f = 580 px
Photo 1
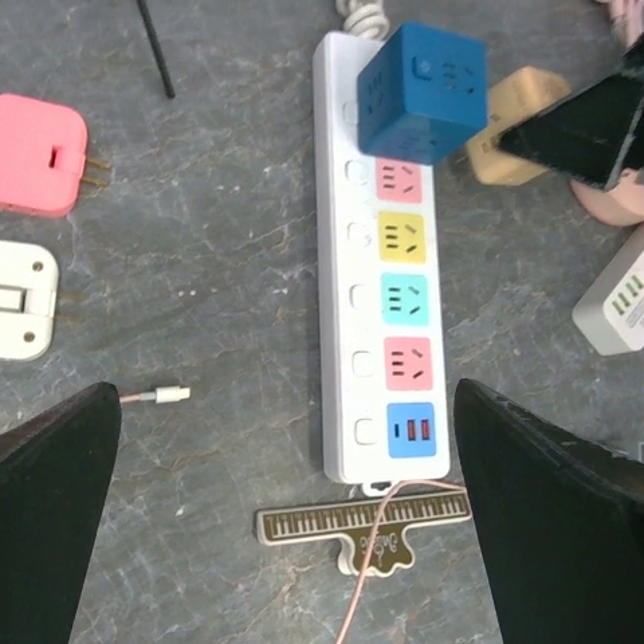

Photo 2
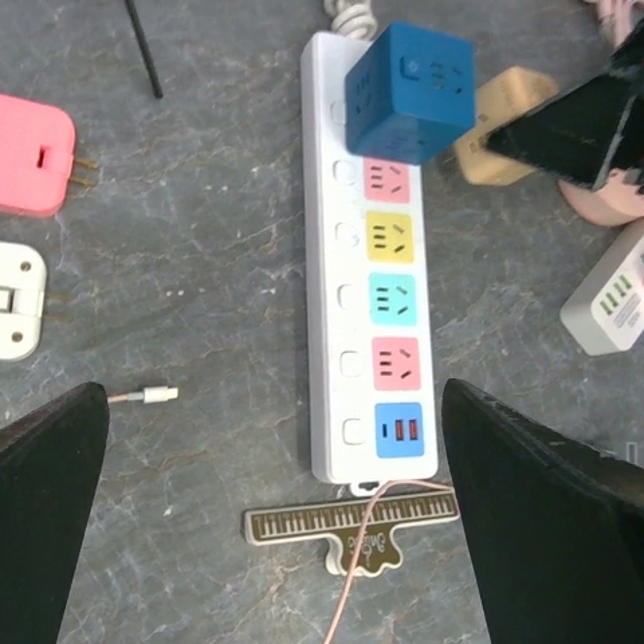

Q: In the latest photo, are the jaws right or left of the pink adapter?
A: Right
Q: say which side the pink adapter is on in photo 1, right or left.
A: Left
